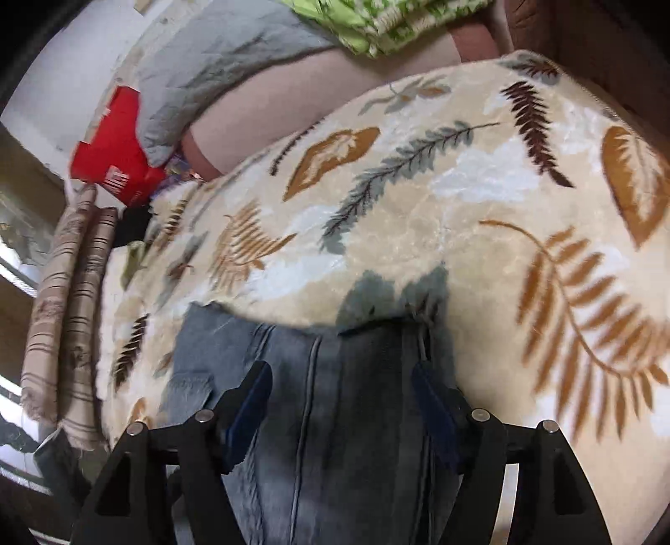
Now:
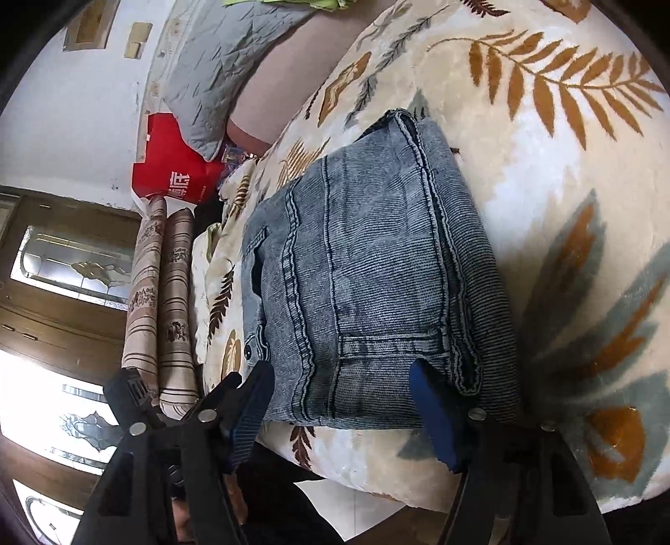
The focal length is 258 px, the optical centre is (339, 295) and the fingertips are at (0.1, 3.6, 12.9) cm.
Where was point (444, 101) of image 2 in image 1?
[474, 319]
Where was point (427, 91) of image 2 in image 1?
[455, 281]
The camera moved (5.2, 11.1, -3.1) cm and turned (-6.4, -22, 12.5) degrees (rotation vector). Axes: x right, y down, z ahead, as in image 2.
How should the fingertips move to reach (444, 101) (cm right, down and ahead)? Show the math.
In image 1: (474, 319)
Lens distortion: too large to triangulate
Depth ≈ 13.0 cm
Right of the camera ≈ 7.3 cm
Down from the camera ≈ -13.5 cm
From the fingertips = (right, down, depth) - fingertips = (7.3, -13.5, 13.0) - (0.1, 3.6, 12.9) = (7.2, -17.1, 0.1) cm
Between the fingers? no
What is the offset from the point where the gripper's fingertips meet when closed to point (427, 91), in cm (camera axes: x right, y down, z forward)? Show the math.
In image 1: (455, 281)
Lens distortion: too large to triangulate
Depth ≈ 14.3 cm
Right of the camera ≈ 6.8 cm
Down from the camera ≈ -15.7 cm
From the fingertips = (right, down, depth) - fingertips = (6.8, -15.7, 14.3) - (0.1, 3.6, 12.9) = (6.7, -19.3, 1.4) cm
Between the fingers? no
